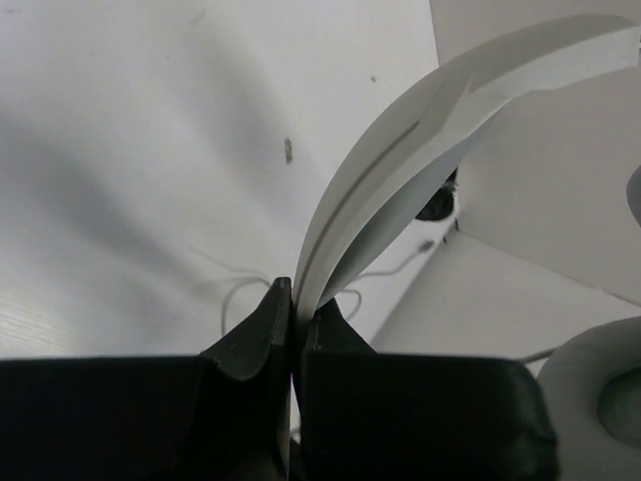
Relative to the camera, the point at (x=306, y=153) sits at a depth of 49.6 cm.
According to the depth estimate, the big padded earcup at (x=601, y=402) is 16.9 cm from the camera.
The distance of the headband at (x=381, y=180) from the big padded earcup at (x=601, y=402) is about 15.8 cm.
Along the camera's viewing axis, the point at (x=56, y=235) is 32.1 cm out.
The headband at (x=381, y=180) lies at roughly 9.0 cm from the camera.
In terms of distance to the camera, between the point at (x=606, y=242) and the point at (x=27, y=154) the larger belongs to the point at (x=606, y=242).
